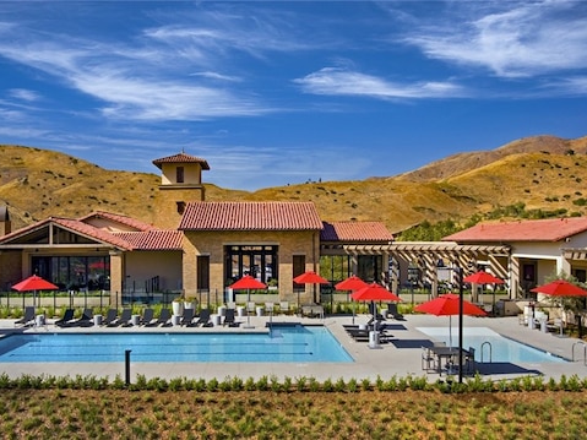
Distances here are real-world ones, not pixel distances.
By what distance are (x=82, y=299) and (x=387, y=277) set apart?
17.4 meters

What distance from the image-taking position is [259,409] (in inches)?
594

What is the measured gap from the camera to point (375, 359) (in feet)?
64.7

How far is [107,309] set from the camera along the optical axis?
2905 cm

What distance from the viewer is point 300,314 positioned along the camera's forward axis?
29.0 meters

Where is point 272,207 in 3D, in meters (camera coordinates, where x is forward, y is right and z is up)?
(36.02, -1.27, 0.74)

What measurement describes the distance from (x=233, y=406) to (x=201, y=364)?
3.96 m

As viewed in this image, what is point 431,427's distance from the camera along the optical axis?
1457cm

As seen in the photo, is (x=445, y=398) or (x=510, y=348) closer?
(x=445, y=398)

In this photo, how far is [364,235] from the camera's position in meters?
36.2

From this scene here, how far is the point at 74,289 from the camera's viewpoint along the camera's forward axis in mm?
34111

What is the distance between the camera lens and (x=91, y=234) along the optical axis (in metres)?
31.5

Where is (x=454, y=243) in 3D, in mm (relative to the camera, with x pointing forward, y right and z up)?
(38779, 10219, -1490)

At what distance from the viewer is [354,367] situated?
18.6 m

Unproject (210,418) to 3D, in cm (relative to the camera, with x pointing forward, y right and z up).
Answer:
(1452, -205, -488)

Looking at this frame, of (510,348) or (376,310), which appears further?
(376,310)

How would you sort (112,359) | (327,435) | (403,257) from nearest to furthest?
(327,435), (112,359), (403,257)

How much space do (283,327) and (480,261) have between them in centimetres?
1682

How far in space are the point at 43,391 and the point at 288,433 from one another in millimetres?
6820

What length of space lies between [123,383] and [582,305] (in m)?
18.5

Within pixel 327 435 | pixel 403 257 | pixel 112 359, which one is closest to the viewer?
pixel 327 435

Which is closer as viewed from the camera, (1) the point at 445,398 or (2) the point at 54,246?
(1) the point at 445,398

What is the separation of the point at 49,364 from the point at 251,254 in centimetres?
1724
